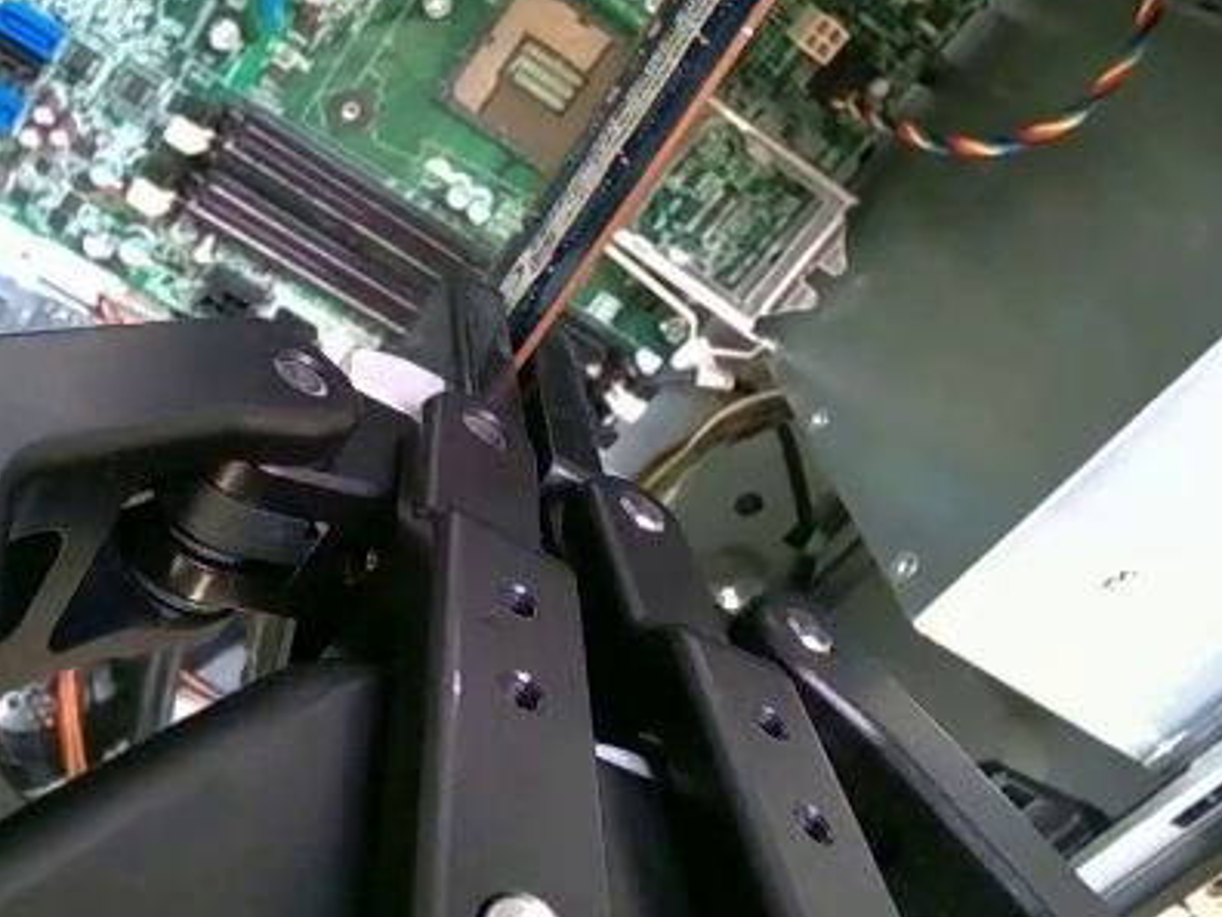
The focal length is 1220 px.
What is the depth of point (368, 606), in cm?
10.6
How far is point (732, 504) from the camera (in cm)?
42.0
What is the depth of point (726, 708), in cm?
9.1
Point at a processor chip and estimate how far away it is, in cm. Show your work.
Pixel: (541, 72)
Edges: (497, 137), (581, 11)
Size in pixels = √((581 − 497)² + (137 − 11)²) = 151 px
Actual size ≈ 4.0 cm
Distance from the camera = focal length × actual size ÷ size in pixels = 1220 × 4.0 ÷ 151 = 32.3 cm
